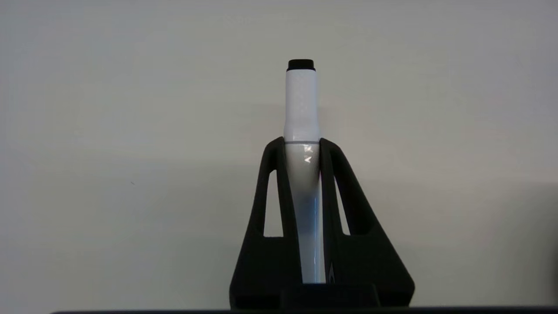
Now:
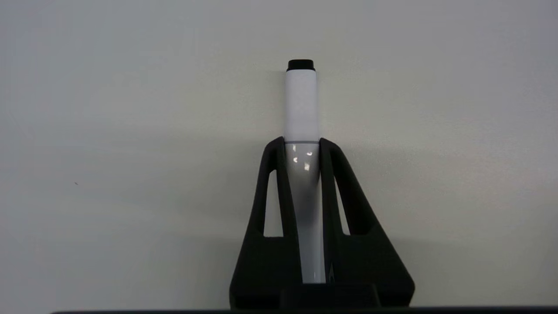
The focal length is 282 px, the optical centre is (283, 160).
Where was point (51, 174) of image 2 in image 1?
[117, 180]
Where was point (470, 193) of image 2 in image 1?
[430, 190]
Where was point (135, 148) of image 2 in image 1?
[182, 160]
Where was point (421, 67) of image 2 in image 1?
[392, 100]
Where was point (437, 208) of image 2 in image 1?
[407, 201]
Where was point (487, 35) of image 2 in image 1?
[438, 78]
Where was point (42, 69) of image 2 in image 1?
[112, 102]
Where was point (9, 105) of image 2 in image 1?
[87, 129]
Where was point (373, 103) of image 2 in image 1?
[359, 126]
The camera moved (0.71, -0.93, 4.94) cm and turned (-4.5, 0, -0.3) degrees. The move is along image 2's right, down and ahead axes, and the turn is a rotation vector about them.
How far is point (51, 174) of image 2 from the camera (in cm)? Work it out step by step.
Same point in image 1: (117, 180)
Lens distortion: small
Without the rotation = (117, 180) rotated by (4.5, 0, 0.3) degrees = (117, 157)
Disparity in x = 117 − 51 = 66 px
Pixels from centre = 117 − 283 = -166 px
Depth = (focal length × move right − pixels from centre × move ahead) / disparity = (282 × 0.71 − (-166) × 4.94) / 66 = (200.22 − (-820.04)) / 66 = 1020.26 / 66 = 15.5 cm
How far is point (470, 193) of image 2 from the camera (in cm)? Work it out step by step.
Same point in image 1: (430, 190)
Lens distortion: small
Without the rotation = (430, 190) rotated by (4.5, 0, 0.3) degrees = (429, 169)
Disparity in x = 429 − 470 = -41 px
Pixels from centre = 429 − 283 = 146 px
Depth = (focal length × move right − pixels from centre × move ahead) / disparity = (282 × 0.71 − 146 × 4.94) / (-41) = (200.22 − 721.24) / (-41) = -521.02 / (-41) = 12.7 cm
